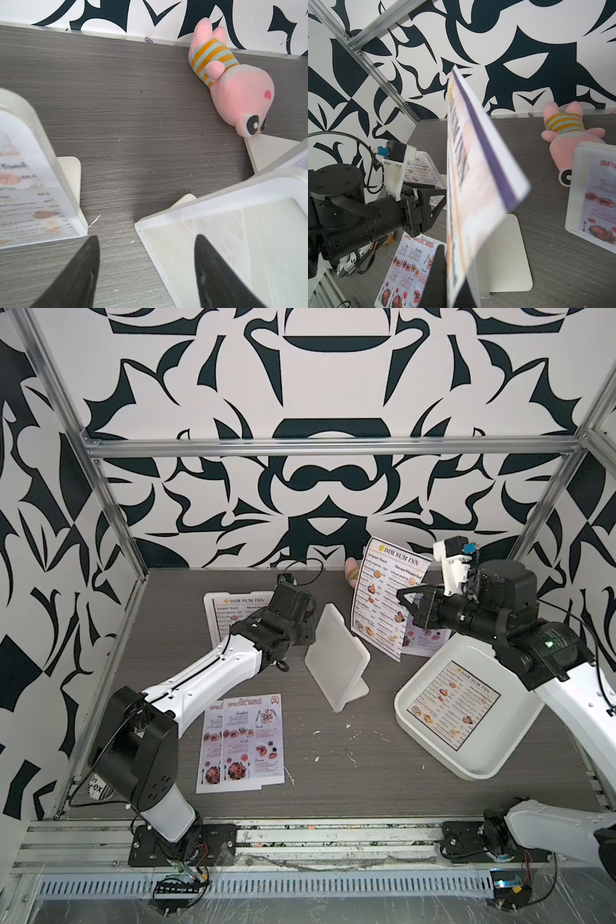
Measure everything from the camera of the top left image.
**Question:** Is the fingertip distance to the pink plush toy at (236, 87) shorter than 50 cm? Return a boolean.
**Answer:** true

